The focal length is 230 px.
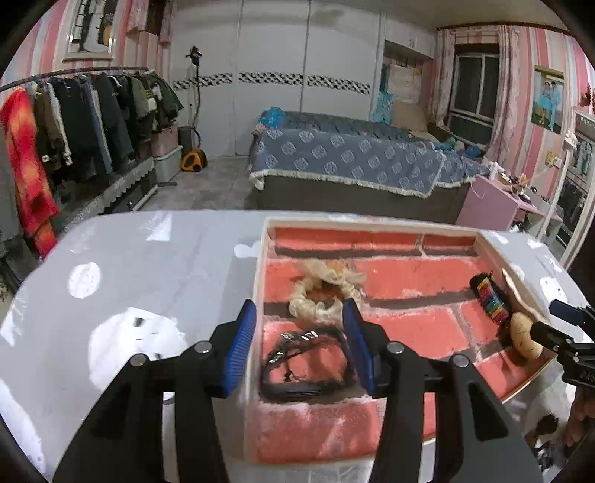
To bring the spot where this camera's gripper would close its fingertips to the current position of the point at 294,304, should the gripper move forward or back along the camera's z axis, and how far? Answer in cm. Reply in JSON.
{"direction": "forward", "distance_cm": 5.2}

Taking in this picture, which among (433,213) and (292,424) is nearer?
(292,424)

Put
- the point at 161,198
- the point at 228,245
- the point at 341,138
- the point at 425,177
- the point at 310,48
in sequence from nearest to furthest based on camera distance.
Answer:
the point at 228,245, the point at 341,138, the point at 425,177, the point at 161,198, the point at 310,48

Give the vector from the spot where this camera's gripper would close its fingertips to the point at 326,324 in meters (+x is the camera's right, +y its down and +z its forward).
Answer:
(0.023, 0.028, 0.039)

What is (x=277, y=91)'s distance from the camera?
2.62 metres

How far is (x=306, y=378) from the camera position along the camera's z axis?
146 millimetres

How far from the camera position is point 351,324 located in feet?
0.32

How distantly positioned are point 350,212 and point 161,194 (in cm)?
189.2

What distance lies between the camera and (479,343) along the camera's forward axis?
161 millimetres

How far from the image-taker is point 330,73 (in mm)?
2497

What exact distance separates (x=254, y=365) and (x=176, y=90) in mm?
3602

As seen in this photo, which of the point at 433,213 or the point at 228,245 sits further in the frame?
the point at 433,213

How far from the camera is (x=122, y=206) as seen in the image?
1466 mm

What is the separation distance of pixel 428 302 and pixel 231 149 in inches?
132.23

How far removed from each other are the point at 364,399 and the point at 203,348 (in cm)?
12.5

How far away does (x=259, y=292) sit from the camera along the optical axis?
18.3cm

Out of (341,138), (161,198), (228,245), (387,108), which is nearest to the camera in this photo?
(228,245)

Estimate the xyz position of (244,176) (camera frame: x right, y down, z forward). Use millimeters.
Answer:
(-611, -765, 2477)

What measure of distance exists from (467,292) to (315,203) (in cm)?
129.0

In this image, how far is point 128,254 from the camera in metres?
0.23

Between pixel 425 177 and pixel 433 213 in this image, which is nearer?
pixel 425 177

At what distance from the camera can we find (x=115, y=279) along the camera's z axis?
195 mm

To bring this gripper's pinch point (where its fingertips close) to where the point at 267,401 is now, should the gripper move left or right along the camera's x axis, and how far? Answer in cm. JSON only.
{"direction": "left", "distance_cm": 2.1}

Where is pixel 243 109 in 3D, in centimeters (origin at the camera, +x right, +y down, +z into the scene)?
(-75.2, -186.8, 272.3)

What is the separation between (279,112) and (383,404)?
2858mm

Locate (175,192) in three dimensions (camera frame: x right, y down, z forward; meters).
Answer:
(-1.280, -0.541, 2.112)

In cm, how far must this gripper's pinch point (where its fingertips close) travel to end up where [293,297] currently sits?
6.0
